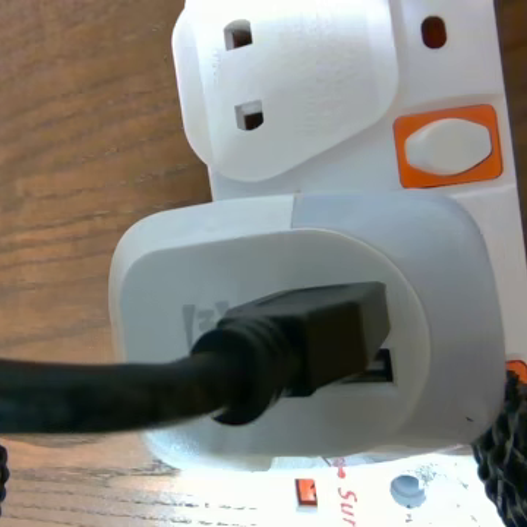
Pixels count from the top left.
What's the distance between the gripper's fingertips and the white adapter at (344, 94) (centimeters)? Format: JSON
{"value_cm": 7.4}
